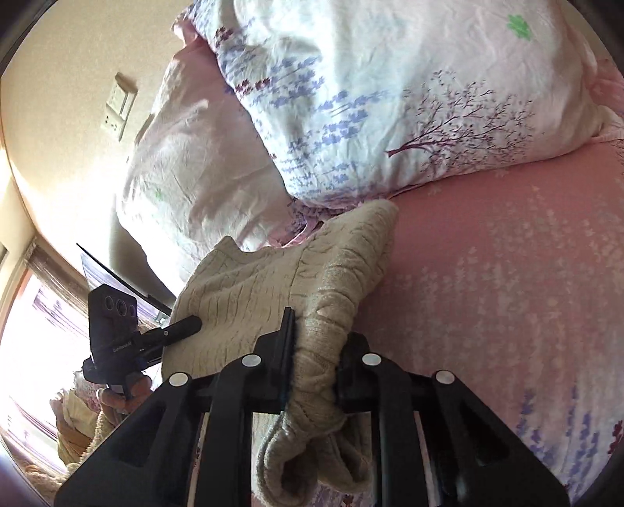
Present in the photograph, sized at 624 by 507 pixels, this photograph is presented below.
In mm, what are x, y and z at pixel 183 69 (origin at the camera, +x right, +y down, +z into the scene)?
(-175, -252, 221)

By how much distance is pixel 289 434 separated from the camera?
0.079 meters

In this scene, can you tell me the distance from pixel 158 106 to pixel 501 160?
43.4cm

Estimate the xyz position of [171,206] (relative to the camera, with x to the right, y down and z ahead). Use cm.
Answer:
(-22.2, -7.4, 33.2)

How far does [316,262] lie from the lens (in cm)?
15.2

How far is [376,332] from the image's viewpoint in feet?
0.598

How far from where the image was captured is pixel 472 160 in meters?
0.166

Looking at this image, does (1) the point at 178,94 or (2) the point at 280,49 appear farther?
(1) the point at 178,94

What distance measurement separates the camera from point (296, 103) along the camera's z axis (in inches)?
7.89

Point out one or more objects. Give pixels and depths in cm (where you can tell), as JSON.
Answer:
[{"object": "bright window", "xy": [31, 332]}, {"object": "switch plate", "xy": [118, 107]}, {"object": "sweater", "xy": [272, 281], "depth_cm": 16.3}, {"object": "pink sheet", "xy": [507, 293], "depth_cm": 12.2}, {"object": "pillow", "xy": [390, 97], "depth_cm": 15.7}]

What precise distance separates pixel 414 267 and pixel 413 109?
5.28 inches

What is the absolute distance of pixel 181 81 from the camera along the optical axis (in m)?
0.229

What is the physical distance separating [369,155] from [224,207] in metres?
0.218

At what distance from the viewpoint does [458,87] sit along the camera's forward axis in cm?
12.3

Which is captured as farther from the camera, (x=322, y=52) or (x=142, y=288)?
(x=142, y=288)

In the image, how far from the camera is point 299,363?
8.9 cm

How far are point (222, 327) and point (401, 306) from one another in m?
0.140

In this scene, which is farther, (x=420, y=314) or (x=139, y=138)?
(x=139, y=138)
